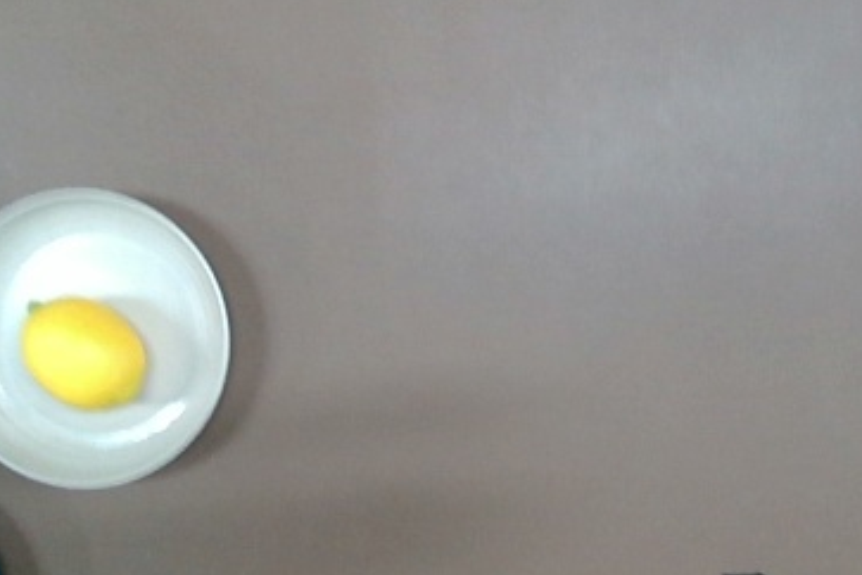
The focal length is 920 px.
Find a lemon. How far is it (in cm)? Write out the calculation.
Pixel: (84, 352)
Opposite edges: (84, 300), (84, 407)
Size in pixels = 407 - 300 = 107 px
Real size ≈ 6.8 cm
Distance from the camera = focal length × real size / size in pixels = 920 × 6.8 / 107 = 58.5 cm
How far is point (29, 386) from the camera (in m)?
0.625
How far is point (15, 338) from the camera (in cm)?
62.4
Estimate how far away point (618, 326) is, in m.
0.630
